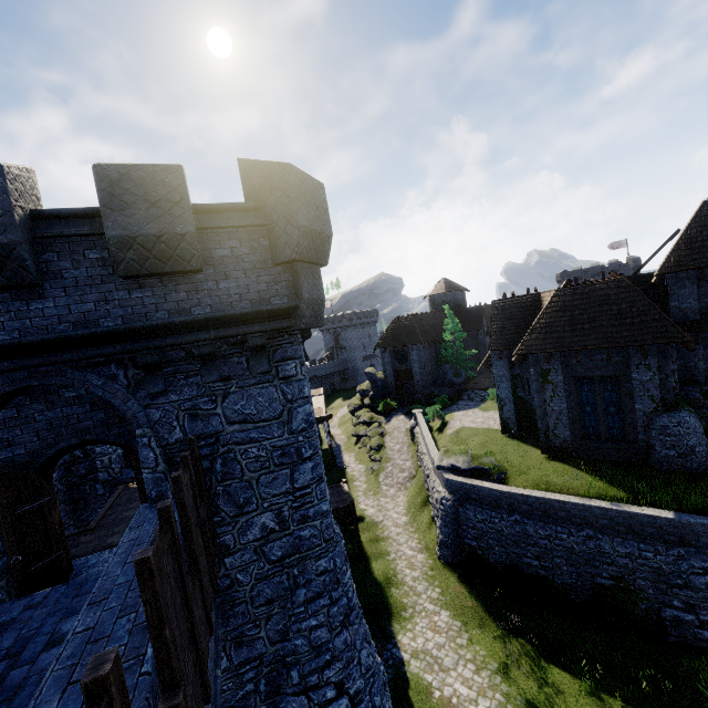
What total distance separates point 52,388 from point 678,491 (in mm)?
21161

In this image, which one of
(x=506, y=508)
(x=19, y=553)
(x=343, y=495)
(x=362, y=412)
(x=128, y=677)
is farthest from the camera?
(x=362, y=412)

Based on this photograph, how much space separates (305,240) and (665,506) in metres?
17.4

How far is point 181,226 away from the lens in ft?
20.3

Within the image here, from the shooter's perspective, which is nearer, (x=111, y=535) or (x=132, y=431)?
(x=132, y=431)

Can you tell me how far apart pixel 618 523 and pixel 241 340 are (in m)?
16.2

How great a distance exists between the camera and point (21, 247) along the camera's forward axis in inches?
215

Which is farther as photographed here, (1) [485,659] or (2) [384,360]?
(2) [384,360]

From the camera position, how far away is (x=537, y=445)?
2133 cm

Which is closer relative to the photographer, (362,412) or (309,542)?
(309,542)

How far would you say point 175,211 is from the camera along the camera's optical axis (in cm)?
615

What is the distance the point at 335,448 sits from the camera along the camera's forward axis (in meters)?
40.6

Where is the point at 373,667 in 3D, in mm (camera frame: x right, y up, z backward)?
(465, -7530, -8500)

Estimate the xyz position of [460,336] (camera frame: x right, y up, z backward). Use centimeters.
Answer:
(1226, 197, -4066)

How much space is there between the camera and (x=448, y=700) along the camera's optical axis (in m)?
12.7

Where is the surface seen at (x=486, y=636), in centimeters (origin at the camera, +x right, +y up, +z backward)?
(554, -1185, -1484)

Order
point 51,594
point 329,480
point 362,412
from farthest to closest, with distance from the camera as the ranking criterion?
point 362,412, point 329,480, point 51,594

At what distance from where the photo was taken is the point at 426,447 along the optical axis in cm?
2627

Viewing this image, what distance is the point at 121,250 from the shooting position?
235 inches

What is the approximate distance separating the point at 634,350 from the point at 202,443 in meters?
18.7

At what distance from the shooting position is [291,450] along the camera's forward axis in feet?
25.7

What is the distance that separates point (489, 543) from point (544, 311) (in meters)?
12.4

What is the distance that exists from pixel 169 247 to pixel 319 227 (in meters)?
2.91
